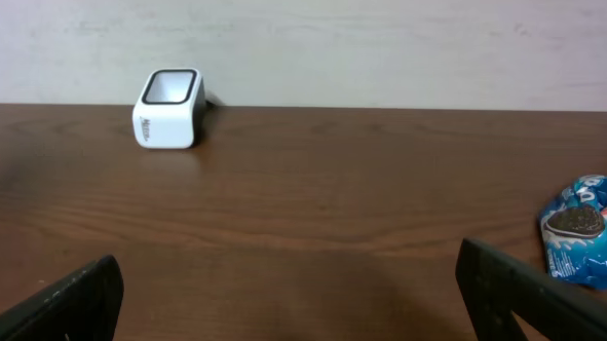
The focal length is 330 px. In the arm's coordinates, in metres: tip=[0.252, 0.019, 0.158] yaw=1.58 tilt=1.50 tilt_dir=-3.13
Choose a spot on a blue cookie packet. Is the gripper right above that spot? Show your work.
Blue cookie packet: at (575, 217)
Where the gripper would land: below the picture
Offset right in the picture ≈ 0.265 m
Offset up in the picture ≈ 0.170 m
Picture right, in the arm's axes = (cos(yaw), sin(yaw)) = (cos(1.58), sin(1.58)) = (-0.009, 1.000)
Picture up, in the arm's axes = (-sin(yaw), cos(yaw)) = (-1.000, -0.009)
Move = offset right · picture right + offset up · picture up = 0.265 · (-0.009, 1.000) + 0.170 · (-1.000, -0.009) = (-0.172, 0.263) m
Target = tip + move = (0.252, 0.019) + (-0.172, 0.263) = (0.080, 0.282) m
Length of the move = √((-0.172)² + 0.263²) = 0.314 m
Lined up (within 0.02 m)? 0.314 ≥ 0.02, so no
